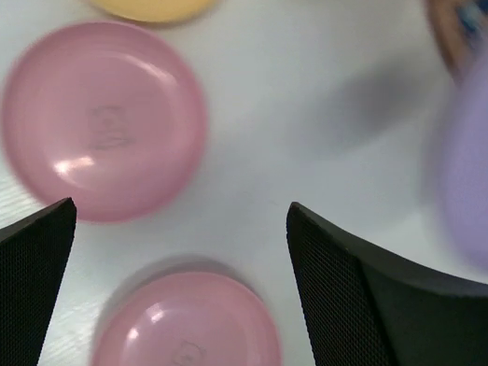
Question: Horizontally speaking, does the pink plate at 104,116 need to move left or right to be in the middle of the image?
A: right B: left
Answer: A: right

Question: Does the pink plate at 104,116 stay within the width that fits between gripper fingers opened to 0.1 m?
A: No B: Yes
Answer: A: No

